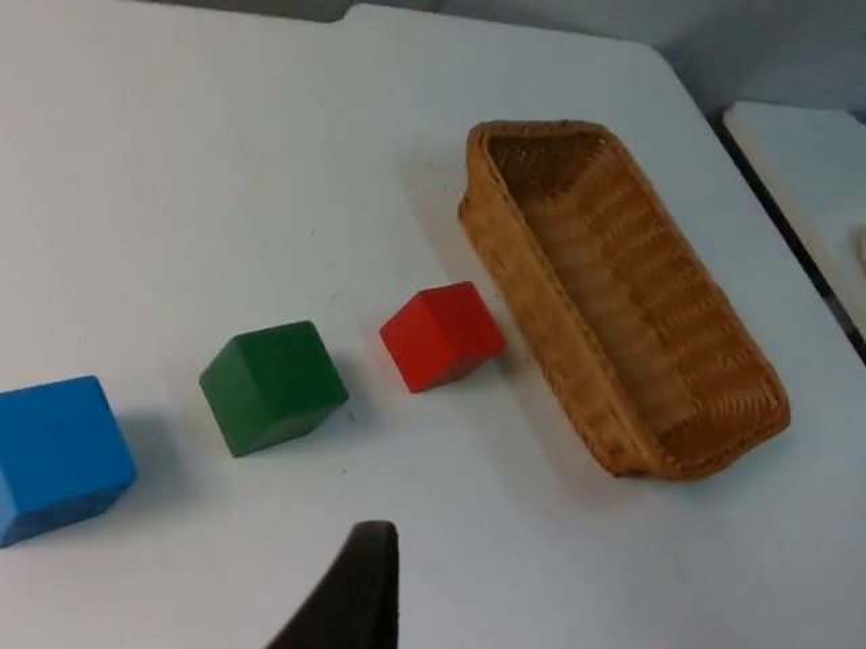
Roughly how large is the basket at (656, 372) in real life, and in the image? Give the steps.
Actual span: about 29.6 cm
Edge pixels: (491, 123), (720, 468)
Span in the image = sqrt((720 - 491)^2 + (468 - 123)^2) = 414 px
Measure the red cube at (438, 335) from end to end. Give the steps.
Actual span: about 6.8 cm
Edge pixels: (394, 360), (487, 309)
Span in the image = sqrt((487 - 394)^2 + (360 - 309)^2) = 106 px
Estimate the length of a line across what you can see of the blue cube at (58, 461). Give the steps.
Actual span: about 6.4 cm
Edge pixels: (43, 386), (71, 524)
Span in the image = sqrt((71 - 43)^2 + (524 - 386)^2) = 141 px
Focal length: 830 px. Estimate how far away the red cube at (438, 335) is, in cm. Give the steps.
Depth = focal length * actual span / span in the image = 830 * 6.8 / 106 = 53.2 cm
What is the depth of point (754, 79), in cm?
113.9
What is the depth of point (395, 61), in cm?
72.7
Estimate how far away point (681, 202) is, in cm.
87.1
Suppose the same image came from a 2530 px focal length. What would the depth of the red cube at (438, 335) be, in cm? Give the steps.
Depth = focal length * actual span / span in the image = 2530 * 6.8 / 106 = 162.3 cm
